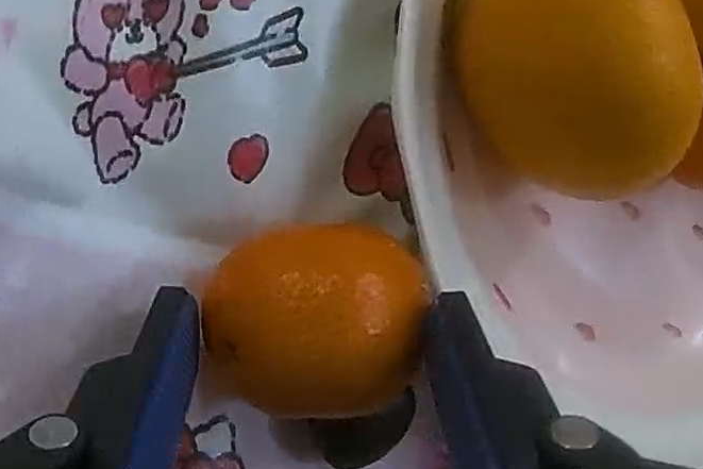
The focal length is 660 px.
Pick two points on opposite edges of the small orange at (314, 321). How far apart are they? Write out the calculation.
Actual size ≈ 3.7 cm
Opposite edges: (312, 223), (317, 418)
Size in pixels = √((317 - 312)² + (418 - 223)²) = 195 px
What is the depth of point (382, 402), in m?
0.116
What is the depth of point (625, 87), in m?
0.120
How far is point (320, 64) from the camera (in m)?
0.140
